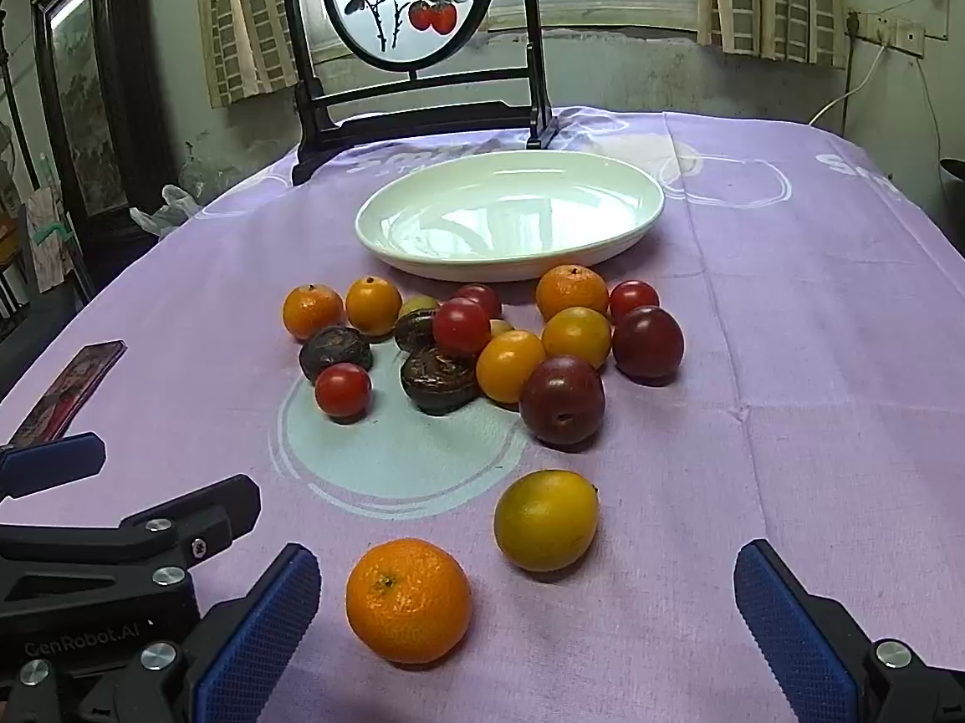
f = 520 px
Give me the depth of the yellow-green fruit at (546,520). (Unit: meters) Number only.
0.181
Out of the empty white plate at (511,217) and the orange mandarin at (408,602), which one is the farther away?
empty white plate
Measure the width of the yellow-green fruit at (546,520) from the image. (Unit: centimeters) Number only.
3.9
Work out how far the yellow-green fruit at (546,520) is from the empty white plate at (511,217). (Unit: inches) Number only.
12.8
